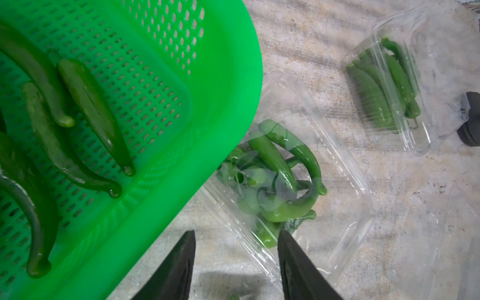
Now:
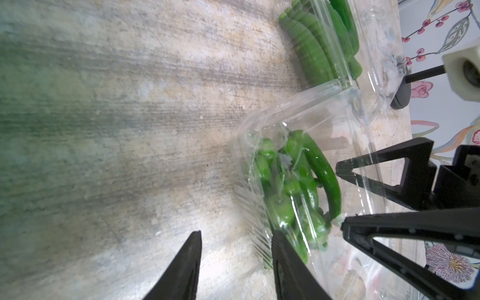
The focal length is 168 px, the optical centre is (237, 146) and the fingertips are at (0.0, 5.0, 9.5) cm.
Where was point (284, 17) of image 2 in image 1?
[352, 66]
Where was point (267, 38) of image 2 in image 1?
[337, 82]
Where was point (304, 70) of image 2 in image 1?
[364, 107]
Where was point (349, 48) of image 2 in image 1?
[408, 91]
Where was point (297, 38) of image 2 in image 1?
[361, 83]
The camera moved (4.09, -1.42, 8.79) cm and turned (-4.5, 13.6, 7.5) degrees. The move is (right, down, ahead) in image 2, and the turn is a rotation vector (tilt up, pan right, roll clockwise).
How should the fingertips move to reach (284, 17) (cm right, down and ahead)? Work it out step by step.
In image 1: (352, 66)
Lens distortion: small
Corrected for the turn = (352, 66) rotated by (4.5, -13.6, -7.5) degrees = (293, 49)
Disparity in y = 49 − 17 = 32 px
Pixels from centre = 49 − 146 = -97 px
Depth = (focal length × move down − pixels from centre × move ahead) ÷ disparity = (168 × (-1.42) − (-97) × 8.79) ÷ 32 = (-238.56 − (-852.63)) ÷ 32 = 614.07 ÷ 32 = 19.2 cm
Right of the camera ≈ 5.4 cm
Down from the camera ≈ -13.8 cm
From the fingertips = (right, down, depth) − fingertips = (5.4, -13.8, 19.2) − (0.0, 5.0, 9.5) = (5.4, -18.8, 9.7) cm
Between the fingers? no
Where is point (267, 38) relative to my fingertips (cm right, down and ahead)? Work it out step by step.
In image 1: (337, 82)
Lens distortion: small
Corrected for the turn = (337, 82) rotated by (4.5, -13.6, -7.5) degrees = (282, 64)
Disparity in y = 64 − 38 = 26 px
Pixels from centre = 64 − 146 = -82 px
Depth = (focal length × move down − pixels from centre × move ahead) ÷ disparity = (168 × (-1.42) − (-82) × 8.79) ÷ 26 = (-238.56 − (-720.78)) ÷ 26 = 482.22 ÷ 26 = 18.5 cm
Right of the camera ≈ 3.3 cm
Down from the camera ≈ -11.1 cm
From the fingertips = (right, down, depth) − fingertips = (3.3, -11.1, 18.5) − (0.0, 5.0, 9.5) = (3.3, -16.1, 9.0) cm
Between the fingers? no
